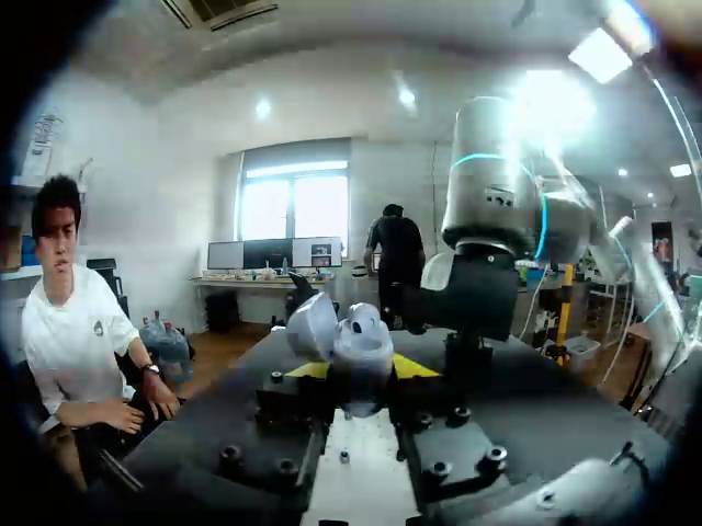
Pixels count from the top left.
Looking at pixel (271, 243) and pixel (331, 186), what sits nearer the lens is pixel (271, 243).
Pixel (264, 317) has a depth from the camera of 9.4 feet.
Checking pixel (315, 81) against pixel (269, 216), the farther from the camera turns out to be pixel (269, 216).
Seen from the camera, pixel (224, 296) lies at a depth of 8.7 feet.
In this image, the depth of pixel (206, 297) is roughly 8.3 feet.
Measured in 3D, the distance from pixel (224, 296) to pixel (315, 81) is 9.0 feet.
